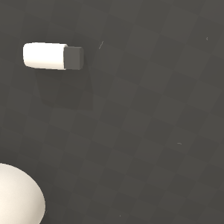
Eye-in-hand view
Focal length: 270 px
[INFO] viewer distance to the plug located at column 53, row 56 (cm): 18.1
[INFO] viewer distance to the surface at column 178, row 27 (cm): 18.2
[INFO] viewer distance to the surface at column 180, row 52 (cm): 18.6
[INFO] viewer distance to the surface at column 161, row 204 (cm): 22.4
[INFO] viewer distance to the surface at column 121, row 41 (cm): 18.9
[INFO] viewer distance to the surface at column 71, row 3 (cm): 18.5
